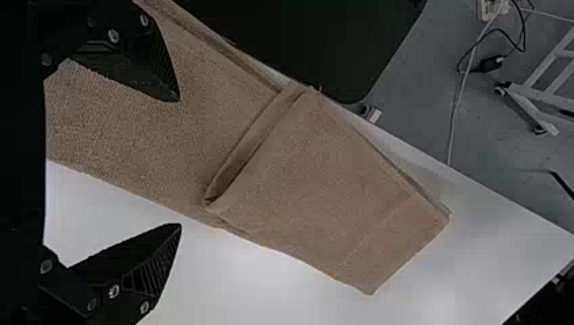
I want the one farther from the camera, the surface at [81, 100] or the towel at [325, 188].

Looks like the towel at [325, 188].

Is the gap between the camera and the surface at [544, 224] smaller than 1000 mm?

Yes.

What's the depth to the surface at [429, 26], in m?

1.145 m, roughly.

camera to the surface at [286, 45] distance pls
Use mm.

720 mm, roughly.

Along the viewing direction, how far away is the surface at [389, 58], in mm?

That's 805 mm.

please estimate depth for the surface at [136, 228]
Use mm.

Estimated at 311 mm.

